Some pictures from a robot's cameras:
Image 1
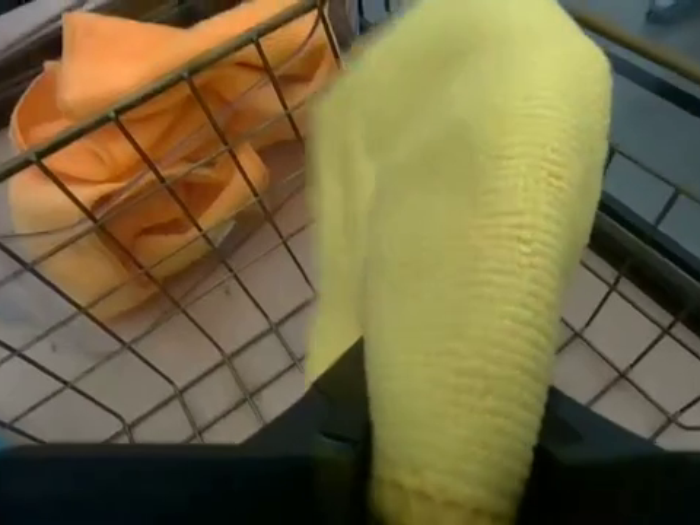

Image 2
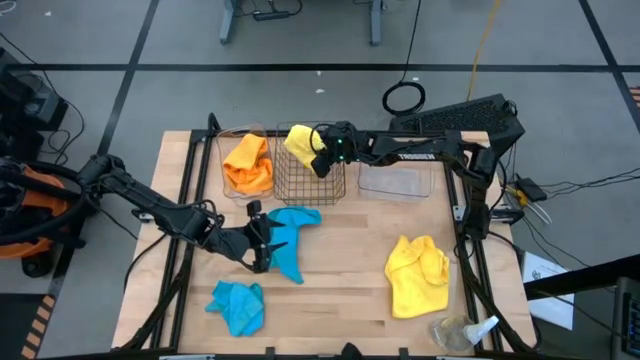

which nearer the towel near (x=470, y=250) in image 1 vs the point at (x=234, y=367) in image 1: towel near (x=470, y=250) in image 1
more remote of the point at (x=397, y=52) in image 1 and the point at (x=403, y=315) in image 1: point at (x=397, y=52) in image 1
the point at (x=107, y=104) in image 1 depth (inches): 9.5
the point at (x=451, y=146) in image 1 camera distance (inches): 3.0
